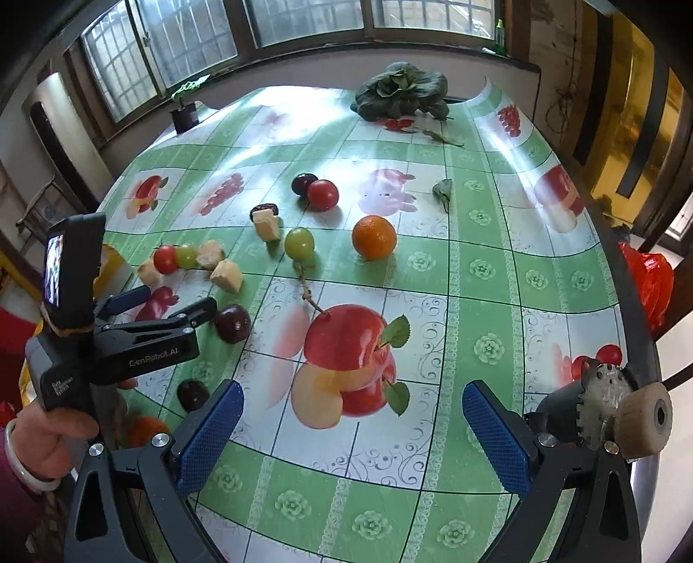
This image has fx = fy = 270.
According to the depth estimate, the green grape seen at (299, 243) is 21 cm from the camera.
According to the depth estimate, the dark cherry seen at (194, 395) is 15 cm from the camera.
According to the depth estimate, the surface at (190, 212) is 30 cm from the camera.
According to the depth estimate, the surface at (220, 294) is 22 cm from the camera.
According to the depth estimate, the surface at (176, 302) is 22 cm from the camera.
